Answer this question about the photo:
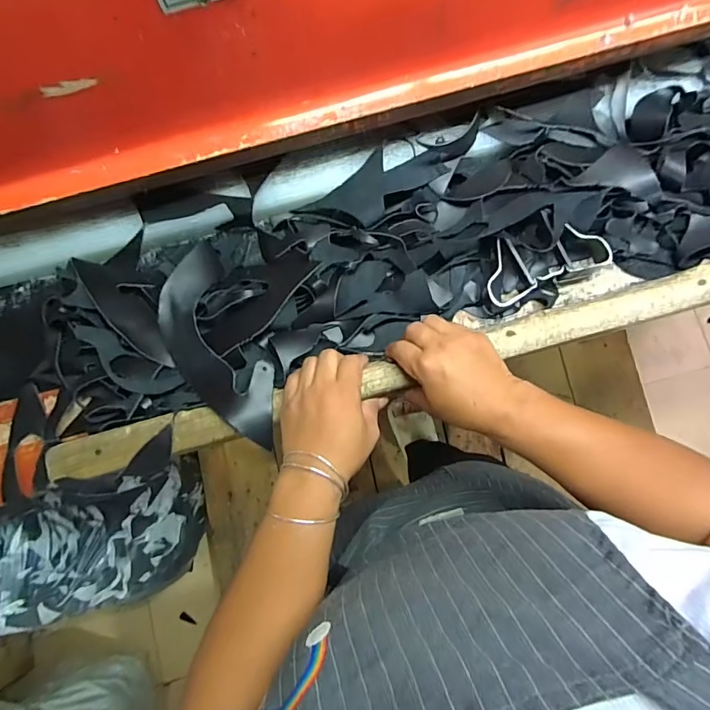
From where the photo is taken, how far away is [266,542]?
0.35m

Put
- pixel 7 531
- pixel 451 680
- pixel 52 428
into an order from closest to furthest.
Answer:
pixel 451 680
pixel 52 428
pixel 7 531

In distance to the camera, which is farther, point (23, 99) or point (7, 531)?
point (7, 531)

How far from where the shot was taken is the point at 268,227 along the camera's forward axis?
526 millimetres

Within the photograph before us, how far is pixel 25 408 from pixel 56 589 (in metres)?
0.74

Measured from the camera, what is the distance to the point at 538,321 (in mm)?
447

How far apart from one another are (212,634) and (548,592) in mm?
254

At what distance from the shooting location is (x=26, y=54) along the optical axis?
0.34 m

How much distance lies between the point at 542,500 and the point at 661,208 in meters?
0.35

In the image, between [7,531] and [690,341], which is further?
[690,341]

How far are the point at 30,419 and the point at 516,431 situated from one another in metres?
0.49

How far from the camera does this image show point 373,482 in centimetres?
131.9

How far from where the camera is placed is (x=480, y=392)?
37.9 centimetres

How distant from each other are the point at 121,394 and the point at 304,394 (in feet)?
0.65

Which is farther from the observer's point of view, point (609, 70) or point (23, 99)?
point (609, 70)

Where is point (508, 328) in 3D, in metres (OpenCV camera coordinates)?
(0.155, -0.026, 0.447)

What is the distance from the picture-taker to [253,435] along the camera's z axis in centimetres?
42.8

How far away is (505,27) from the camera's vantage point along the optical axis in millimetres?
411

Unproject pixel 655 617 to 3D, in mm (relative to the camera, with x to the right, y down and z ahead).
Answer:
(132, 115, 190)

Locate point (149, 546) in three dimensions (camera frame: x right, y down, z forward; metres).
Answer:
(-0.534, 0.500, 1.156)

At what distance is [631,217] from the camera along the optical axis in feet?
1.55

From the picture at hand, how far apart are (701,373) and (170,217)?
1688 mm

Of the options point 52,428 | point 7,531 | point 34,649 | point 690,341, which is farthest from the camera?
point 690,341
